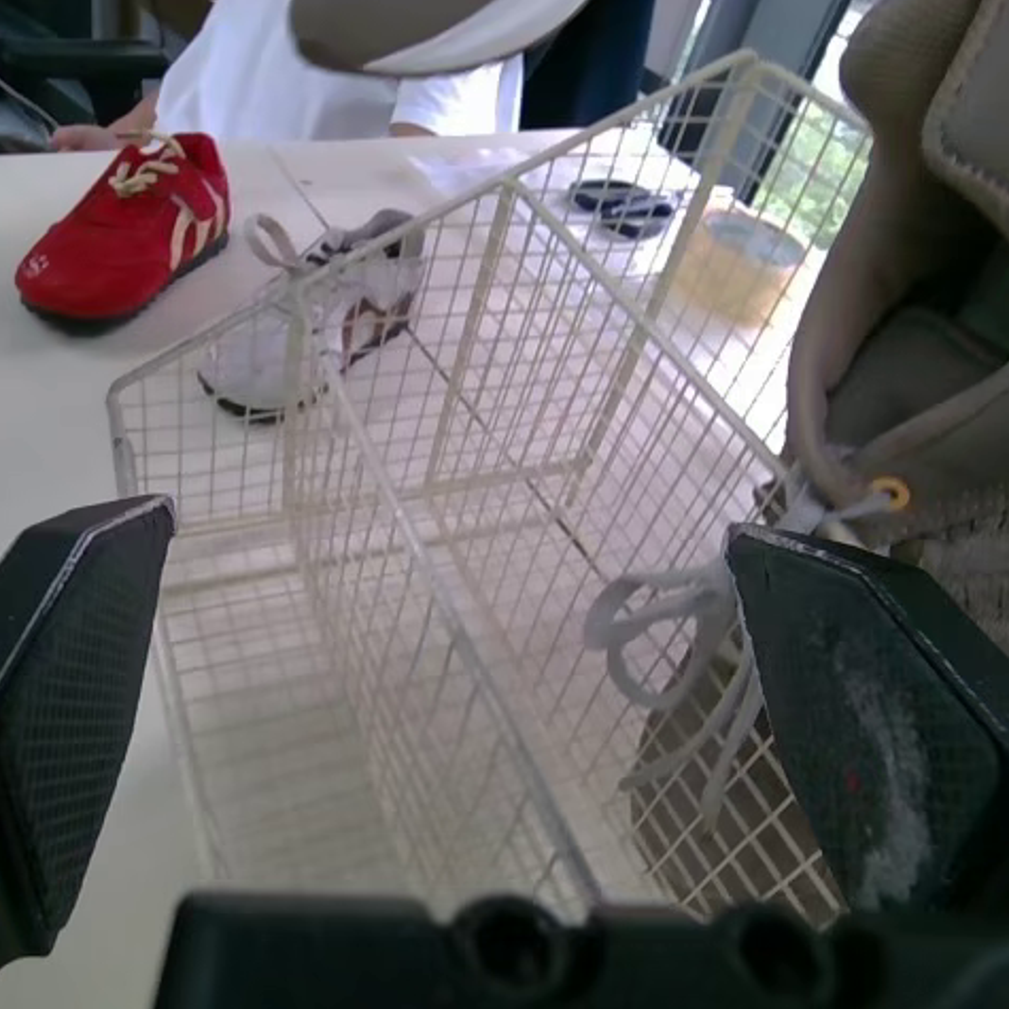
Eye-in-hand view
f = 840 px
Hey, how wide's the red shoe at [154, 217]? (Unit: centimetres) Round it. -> Looks like 7 centimetres.
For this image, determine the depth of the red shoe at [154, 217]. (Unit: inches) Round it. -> 19 inches or so.
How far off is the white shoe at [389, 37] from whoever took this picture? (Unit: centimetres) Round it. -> Approximately 84 centimetres.
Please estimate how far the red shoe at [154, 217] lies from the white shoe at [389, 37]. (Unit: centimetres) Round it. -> Close to 49 centimetres.
